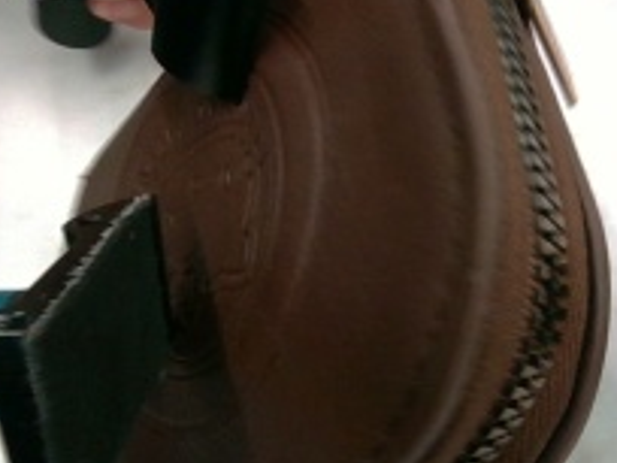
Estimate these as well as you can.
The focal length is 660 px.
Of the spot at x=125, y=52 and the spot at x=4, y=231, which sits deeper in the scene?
The spot at x=125, y=52

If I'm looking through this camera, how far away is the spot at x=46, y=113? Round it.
0.22 m

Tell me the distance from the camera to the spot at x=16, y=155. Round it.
0.21 m

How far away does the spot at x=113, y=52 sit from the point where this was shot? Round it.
0.23 m

